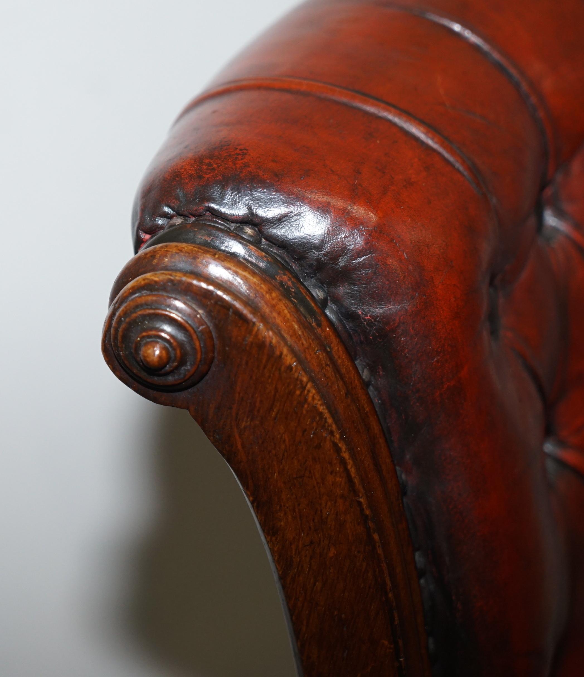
The real width of the spiral carved rosette located at (161, 338) is roughly 4.7 cm.
